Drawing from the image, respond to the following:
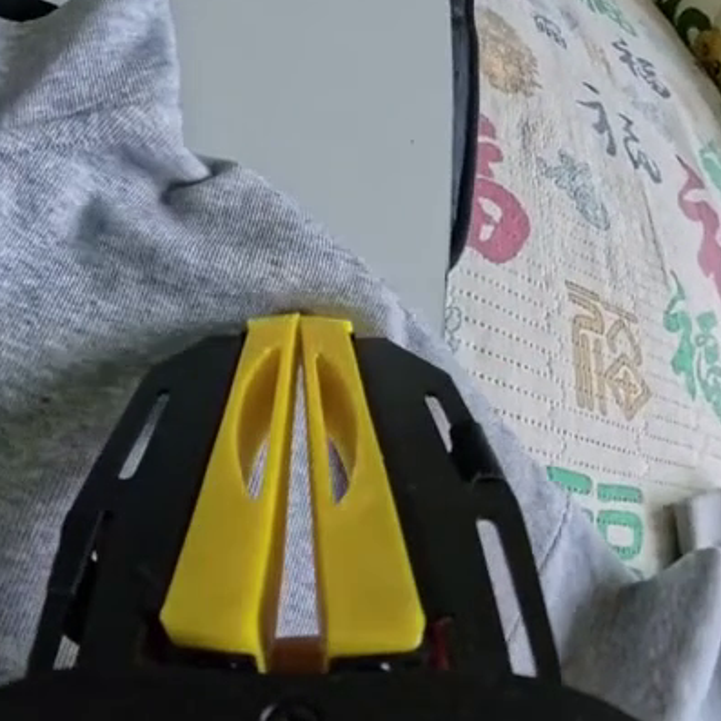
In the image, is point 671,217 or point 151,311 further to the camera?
point 671,217

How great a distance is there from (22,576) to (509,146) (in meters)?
0.38

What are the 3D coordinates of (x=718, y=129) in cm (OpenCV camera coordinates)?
(68.0, -41.1, 77.6)

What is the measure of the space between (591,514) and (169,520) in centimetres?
25.8

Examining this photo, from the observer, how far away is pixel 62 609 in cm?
5.8

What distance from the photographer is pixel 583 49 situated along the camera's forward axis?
0.55m

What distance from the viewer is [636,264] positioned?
380 millimetres

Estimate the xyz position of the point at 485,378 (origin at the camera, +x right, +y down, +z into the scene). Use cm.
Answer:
(6.4, 0.9, 25.9)

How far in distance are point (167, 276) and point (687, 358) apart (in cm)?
38.7

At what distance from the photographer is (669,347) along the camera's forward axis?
360mm

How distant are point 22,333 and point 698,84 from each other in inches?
47.69

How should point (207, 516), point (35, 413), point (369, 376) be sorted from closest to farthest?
point (207, 516) < point (369, 376) < point (35, 413)

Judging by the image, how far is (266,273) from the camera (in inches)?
6.82

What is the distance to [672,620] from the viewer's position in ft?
0.71

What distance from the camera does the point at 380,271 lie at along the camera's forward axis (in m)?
0.23

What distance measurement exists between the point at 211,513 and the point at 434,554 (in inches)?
1.31

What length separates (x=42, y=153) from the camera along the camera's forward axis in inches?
5.70

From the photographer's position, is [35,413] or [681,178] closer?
[35,413]

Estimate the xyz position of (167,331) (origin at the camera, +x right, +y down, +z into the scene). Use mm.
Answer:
(-62, -9, 158)

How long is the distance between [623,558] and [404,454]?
25.5 centimetres

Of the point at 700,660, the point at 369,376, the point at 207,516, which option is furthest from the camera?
the point at 700,660

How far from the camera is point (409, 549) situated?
2.80 inches
